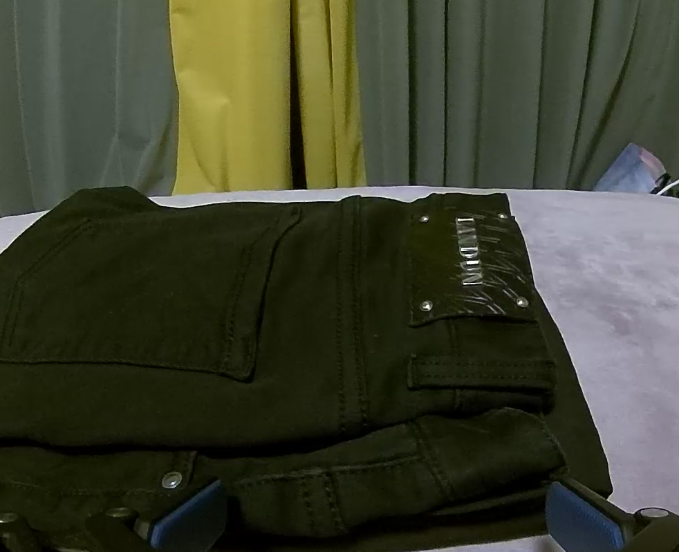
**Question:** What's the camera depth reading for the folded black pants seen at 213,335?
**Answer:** 20.3 cm.

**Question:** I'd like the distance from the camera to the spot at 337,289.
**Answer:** 22.6 cm.

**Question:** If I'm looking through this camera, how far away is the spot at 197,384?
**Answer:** 18.5 cm.

